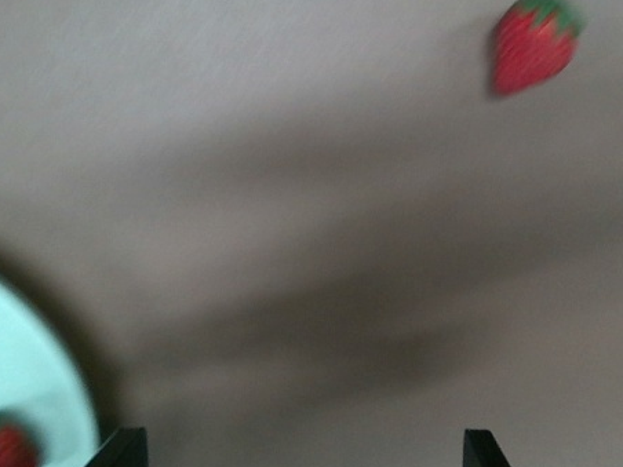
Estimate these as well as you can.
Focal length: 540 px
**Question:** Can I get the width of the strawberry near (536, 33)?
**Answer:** 3.1 cm.

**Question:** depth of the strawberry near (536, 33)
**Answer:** 20.6 cm.

